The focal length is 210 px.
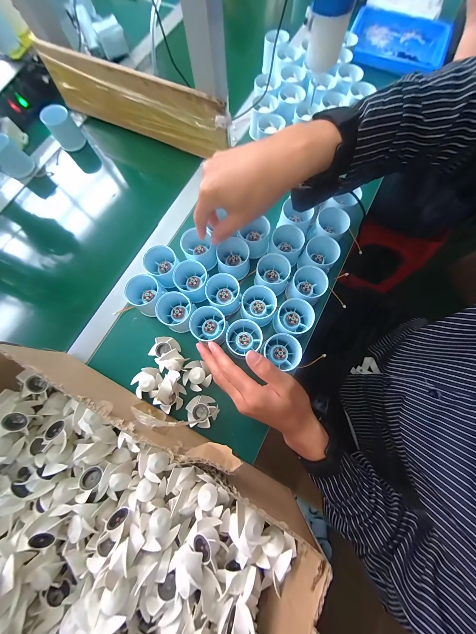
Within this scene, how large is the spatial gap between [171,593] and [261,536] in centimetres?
11.3

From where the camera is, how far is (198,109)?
349 mm

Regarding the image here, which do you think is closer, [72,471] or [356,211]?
[72,471]

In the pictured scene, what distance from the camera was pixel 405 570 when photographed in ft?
0.779

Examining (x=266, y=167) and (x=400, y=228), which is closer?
(x=266, y=167)

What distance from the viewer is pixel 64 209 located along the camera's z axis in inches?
68.57

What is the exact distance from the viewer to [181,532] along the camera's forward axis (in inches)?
9.53

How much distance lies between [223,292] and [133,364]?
7.32 inches

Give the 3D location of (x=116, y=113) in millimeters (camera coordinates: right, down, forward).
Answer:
(-251, -421, 433)

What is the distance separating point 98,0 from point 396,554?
1466 mm

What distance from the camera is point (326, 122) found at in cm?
20.4

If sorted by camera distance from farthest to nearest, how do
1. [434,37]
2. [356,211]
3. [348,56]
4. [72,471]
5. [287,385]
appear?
[434,37], [348,56], [356,211], [72,471], [287,385]

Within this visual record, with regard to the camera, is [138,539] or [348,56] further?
[348,56]

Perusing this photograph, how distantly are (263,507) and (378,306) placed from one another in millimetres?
500

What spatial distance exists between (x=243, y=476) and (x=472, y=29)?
89.1 cm

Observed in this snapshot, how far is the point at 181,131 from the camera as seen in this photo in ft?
1.310

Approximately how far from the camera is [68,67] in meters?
0.400

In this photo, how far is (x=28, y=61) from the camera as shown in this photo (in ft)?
1.498

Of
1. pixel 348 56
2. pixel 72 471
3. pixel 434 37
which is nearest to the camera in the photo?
pixel 72 471

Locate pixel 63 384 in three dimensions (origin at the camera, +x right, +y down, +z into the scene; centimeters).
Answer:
(-17.7, 6.9, 21.2)

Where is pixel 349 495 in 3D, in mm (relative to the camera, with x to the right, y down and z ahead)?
(143, 229, 268)

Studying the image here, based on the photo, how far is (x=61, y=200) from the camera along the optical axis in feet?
5.518

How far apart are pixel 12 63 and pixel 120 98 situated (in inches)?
11.88
